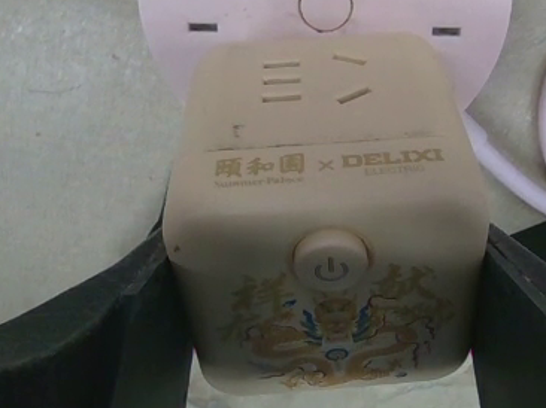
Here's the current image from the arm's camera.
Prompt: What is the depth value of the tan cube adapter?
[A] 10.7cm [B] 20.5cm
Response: [A]

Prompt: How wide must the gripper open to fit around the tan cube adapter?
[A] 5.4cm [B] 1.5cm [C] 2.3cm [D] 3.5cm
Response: [A]

